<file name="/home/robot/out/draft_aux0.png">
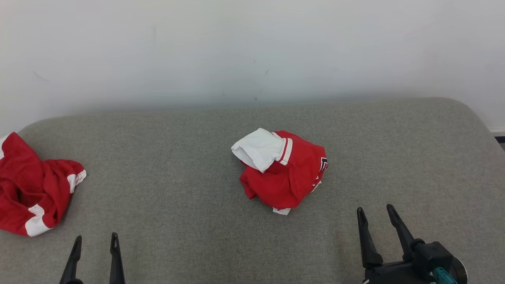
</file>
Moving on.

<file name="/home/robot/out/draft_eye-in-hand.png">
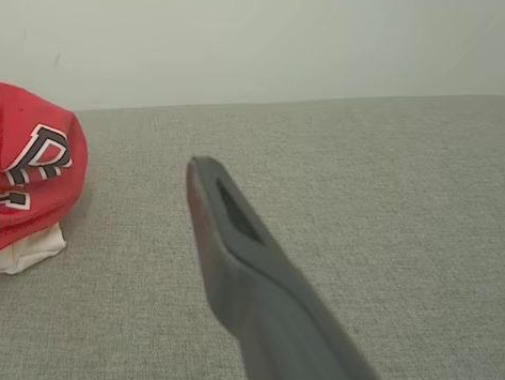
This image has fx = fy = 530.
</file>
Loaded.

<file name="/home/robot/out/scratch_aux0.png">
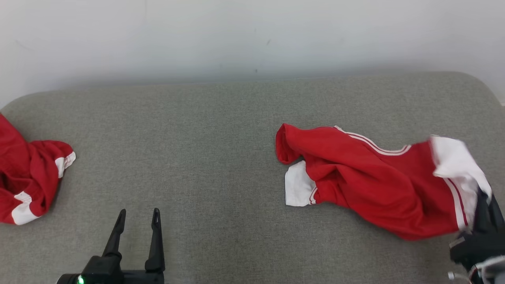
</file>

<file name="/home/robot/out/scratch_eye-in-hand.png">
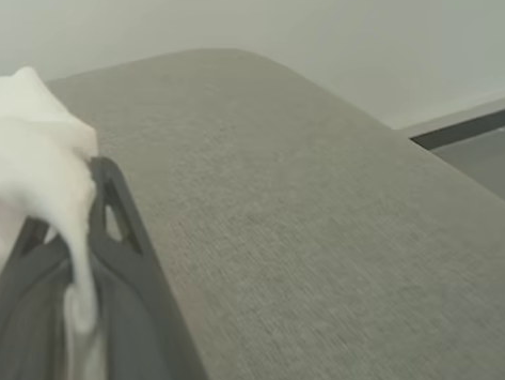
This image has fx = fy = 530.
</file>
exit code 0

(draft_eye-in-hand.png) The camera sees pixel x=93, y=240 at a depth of 28.4 cm.
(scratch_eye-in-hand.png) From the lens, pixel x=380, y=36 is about 76.2 cm away.
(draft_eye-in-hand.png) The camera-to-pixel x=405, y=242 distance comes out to 31.2 cm.
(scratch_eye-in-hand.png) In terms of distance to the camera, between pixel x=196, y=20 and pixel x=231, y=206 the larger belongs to pixel x=196, y=20.
